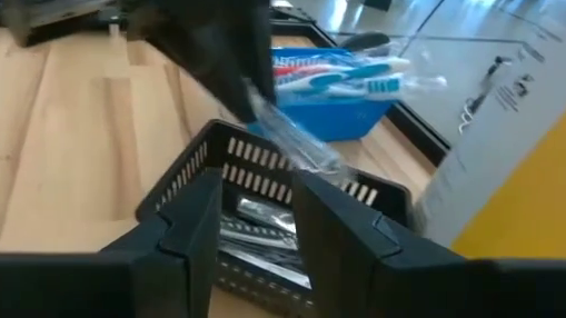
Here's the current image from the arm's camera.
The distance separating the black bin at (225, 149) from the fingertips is 17.6 centimeters.
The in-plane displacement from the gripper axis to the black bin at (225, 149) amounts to 1.5 centimeters to the left and 6.6 centimeters down.
